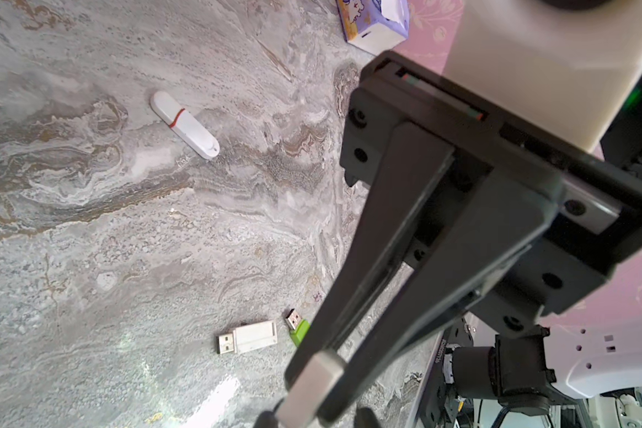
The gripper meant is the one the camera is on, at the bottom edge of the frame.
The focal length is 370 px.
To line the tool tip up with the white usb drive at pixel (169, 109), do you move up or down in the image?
up
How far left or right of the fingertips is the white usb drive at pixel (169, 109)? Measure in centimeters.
left by 10.7
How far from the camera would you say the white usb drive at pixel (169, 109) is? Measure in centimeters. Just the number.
26.7
